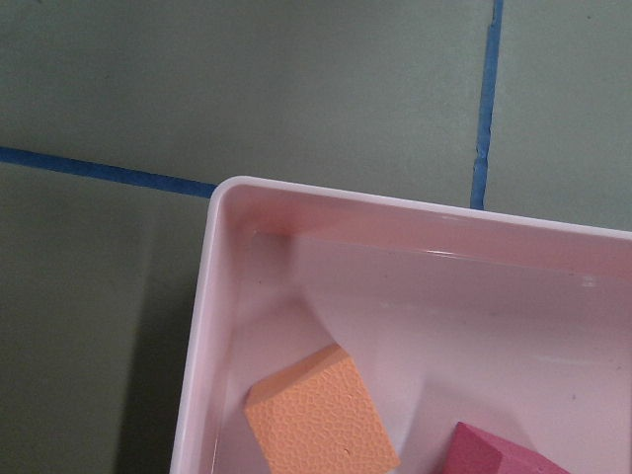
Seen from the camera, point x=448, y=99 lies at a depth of 0.336 m.
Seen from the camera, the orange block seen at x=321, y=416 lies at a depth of 0.241 m.
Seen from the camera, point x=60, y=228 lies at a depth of 0.300 m.
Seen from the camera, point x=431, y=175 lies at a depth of 0.328 m.
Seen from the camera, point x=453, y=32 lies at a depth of 0.342 m.
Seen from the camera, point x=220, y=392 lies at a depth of 0.277 m.
